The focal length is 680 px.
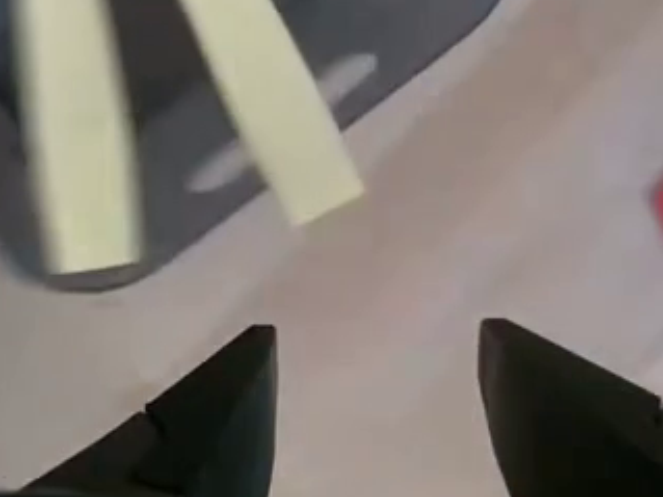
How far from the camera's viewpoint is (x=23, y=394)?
0.235 m

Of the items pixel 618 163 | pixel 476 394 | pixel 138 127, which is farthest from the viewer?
pixel 476 394

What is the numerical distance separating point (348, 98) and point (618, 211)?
147 millimetres

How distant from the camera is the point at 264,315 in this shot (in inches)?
10.20

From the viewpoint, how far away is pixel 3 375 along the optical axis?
22.9 cm

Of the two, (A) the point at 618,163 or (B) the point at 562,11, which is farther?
(A) the point at 618,163

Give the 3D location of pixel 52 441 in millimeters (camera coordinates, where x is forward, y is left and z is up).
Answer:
(247, 103, -71)

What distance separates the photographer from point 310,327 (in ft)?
0.884

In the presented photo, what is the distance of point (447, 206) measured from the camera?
0.887 ft

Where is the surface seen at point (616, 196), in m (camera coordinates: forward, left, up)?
(0.302, -0.127, 0.023)

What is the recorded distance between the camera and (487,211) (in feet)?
0.914

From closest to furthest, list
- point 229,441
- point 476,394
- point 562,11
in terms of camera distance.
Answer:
point 229,441 → point 562,11 → point 476,394

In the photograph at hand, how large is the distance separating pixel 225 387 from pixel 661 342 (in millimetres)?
335

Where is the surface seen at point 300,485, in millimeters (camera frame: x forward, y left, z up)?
(303, 14, -105)

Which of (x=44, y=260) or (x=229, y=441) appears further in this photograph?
(x=44, y=260)

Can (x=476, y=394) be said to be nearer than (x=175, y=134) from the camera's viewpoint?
No

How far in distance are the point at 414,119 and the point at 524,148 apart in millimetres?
54

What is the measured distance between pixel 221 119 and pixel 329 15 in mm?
50

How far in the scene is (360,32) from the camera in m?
0.227

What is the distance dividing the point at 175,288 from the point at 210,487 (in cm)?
18.1

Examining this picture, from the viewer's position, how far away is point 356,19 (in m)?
0.224

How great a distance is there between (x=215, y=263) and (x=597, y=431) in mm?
185

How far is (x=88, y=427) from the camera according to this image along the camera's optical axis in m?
0.250
